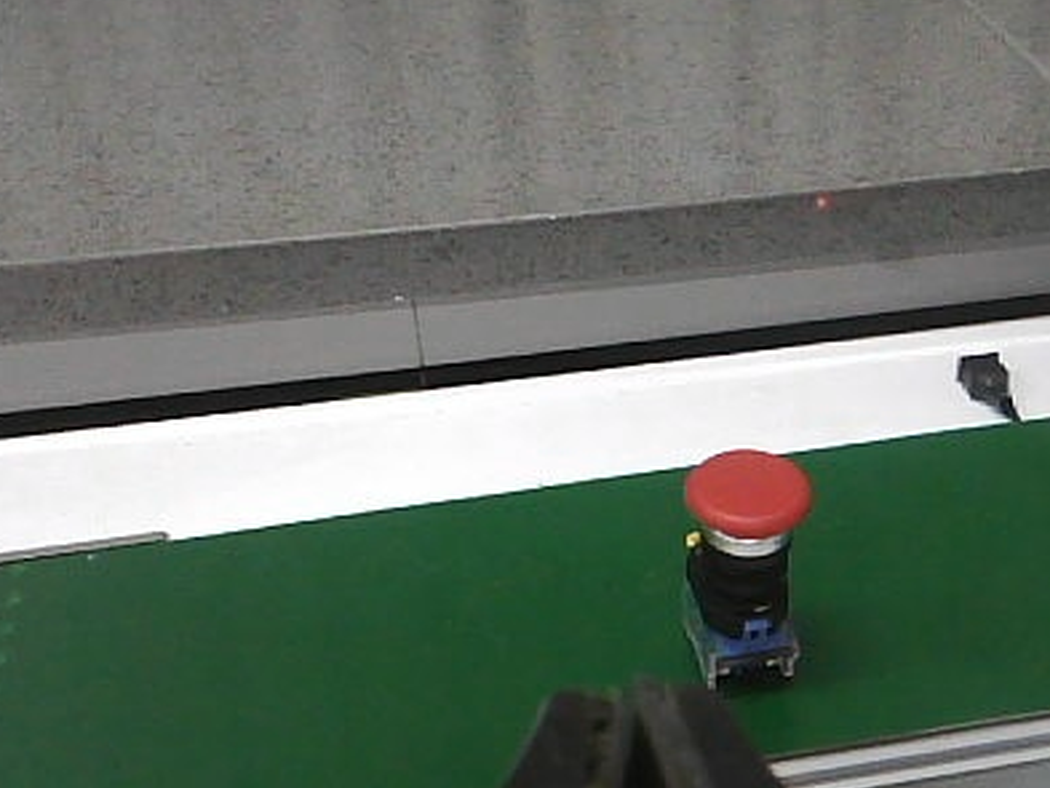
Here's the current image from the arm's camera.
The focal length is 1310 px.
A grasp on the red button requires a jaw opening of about 0.037 m.
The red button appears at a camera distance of 0.386 m.
